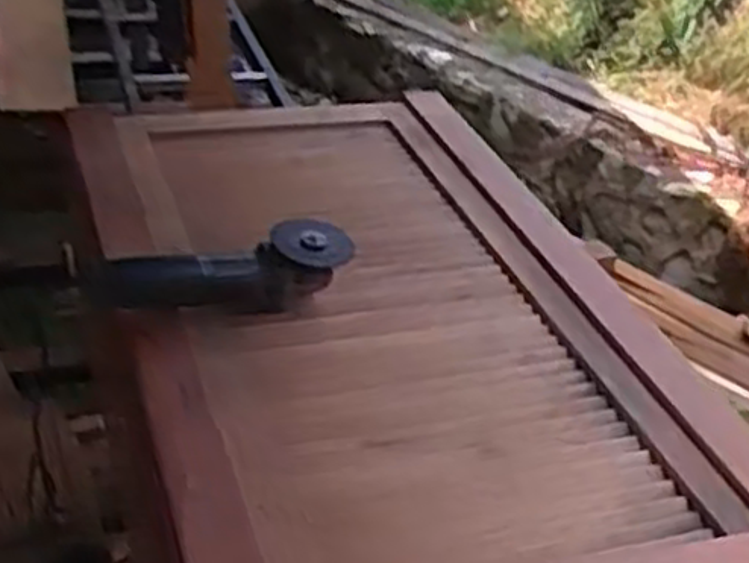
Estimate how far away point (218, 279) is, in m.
1.262
